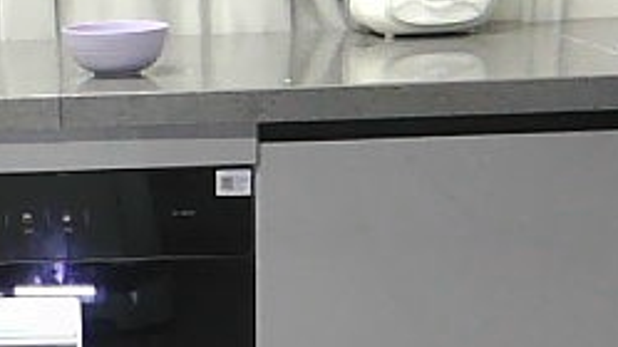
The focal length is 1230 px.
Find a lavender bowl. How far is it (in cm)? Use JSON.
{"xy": [110, 45], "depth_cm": 153.6}
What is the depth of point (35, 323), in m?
1.487
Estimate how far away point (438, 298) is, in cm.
149.0
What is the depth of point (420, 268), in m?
1.477
